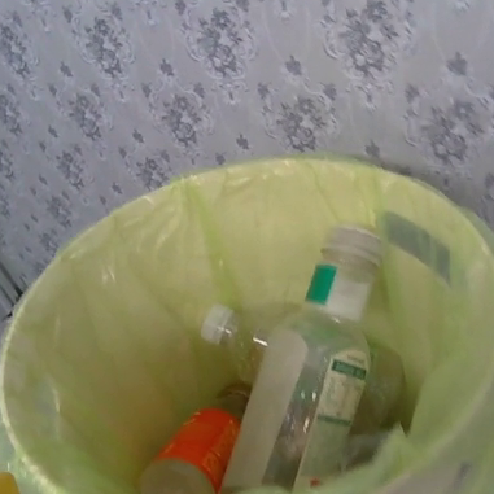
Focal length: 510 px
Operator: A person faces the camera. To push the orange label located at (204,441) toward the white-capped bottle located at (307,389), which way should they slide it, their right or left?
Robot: Left
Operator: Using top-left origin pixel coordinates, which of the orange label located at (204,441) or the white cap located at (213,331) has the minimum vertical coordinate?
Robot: The white cap
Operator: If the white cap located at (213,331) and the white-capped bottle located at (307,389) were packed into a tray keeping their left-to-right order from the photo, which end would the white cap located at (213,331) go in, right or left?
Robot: Left
